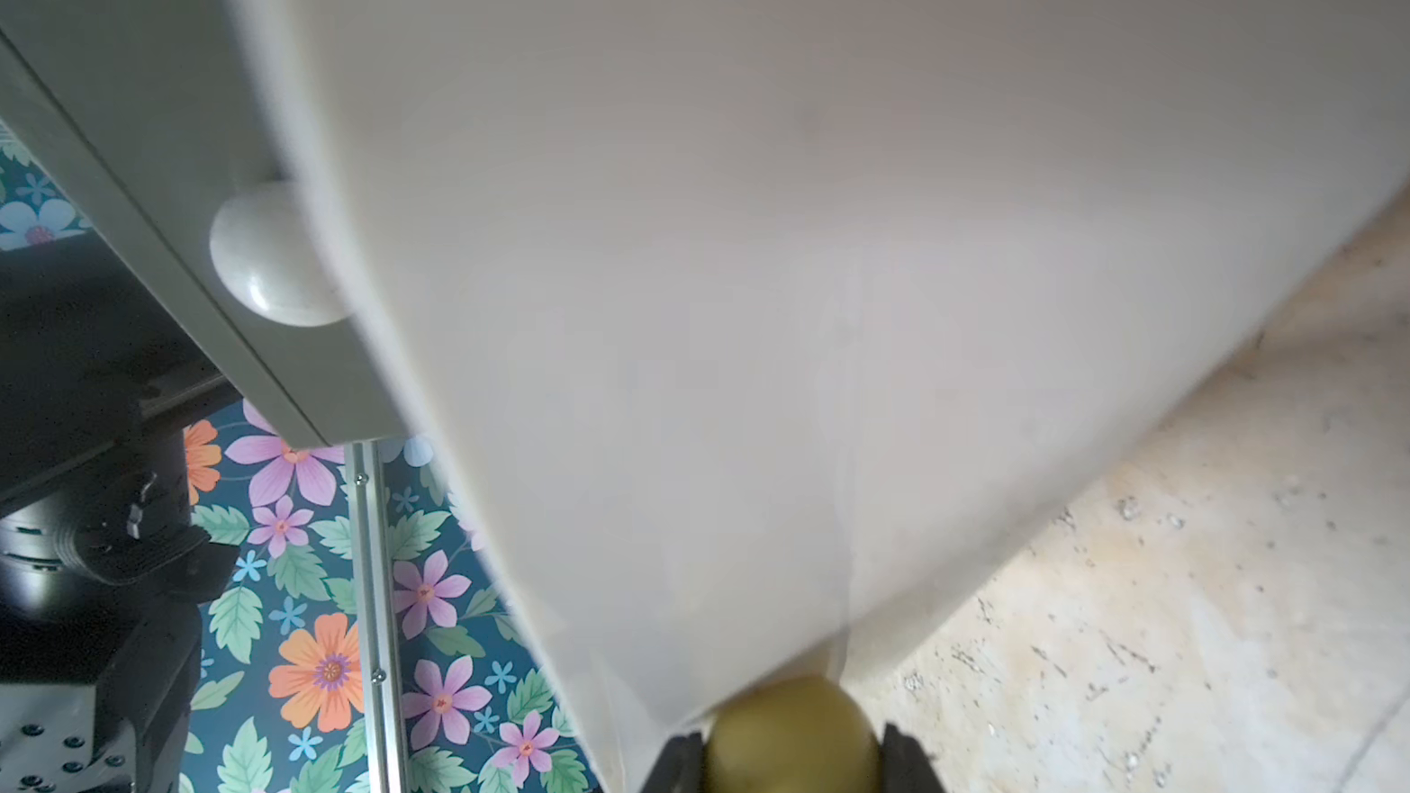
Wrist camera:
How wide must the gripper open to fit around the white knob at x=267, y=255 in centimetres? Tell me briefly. My estimate is 2.2 centimetres.
